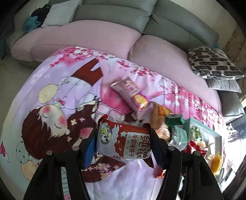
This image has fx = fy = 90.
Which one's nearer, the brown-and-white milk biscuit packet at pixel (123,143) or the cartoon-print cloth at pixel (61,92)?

the brown-and-white milk biscuit packet

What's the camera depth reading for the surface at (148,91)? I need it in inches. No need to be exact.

11 in

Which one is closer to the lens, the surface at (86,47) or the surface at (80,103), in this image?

the surface at (80,103)

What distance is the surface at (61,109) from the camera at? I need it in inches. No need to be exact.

8 in

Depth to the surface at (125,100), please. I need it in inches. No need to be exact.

9 in

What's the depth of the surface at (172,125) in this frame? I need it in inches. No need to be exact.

7 in

